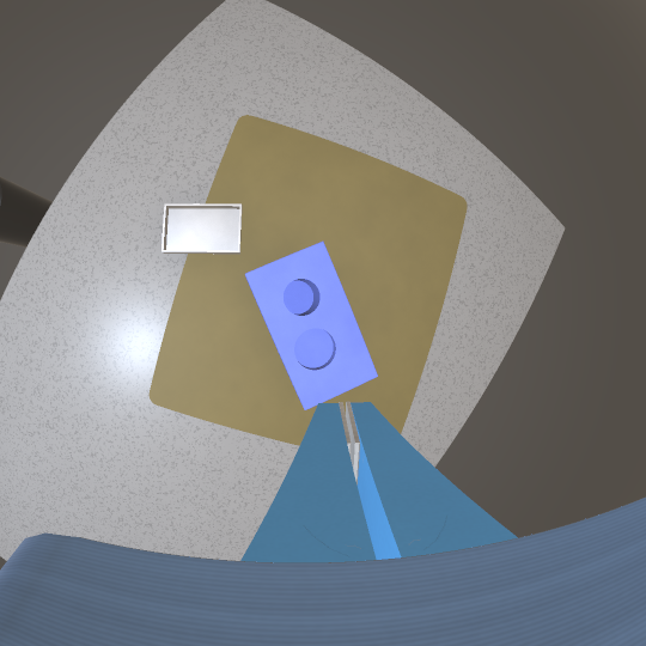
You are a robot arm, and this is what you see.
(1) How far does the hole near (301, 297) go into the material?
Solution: 4 centimeters
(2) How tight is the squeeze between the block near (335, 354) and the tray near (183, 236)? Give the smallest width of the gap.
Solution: 3 centimeters
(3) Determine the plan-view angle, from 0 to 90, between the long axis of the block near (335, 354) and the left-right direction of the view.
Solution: 67°
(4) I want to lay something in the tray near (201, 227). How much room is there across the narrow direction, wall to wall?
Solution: 5 centimeters
